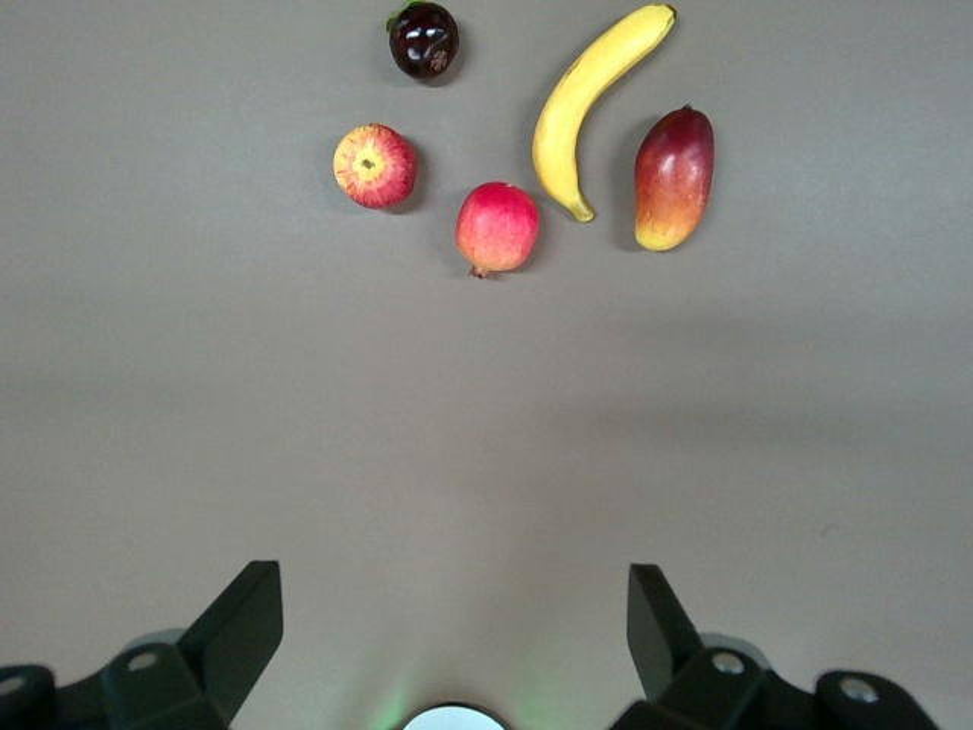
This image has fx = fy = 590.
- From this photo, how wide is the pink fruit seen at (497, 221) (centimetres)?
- 7.4 centimetres
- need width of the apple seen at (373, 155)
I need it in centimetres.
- 7.1 centimetres
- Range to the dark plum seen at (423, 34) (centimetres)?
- 49.7 centimetres
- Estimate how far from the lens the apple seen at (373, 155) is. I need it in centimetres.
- 50.9 centimetres
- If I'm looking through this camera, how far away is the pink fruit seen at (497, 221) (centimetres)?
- 50.6 centimetres
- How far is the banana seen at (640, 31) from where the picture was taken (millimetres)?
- 498 millimetres
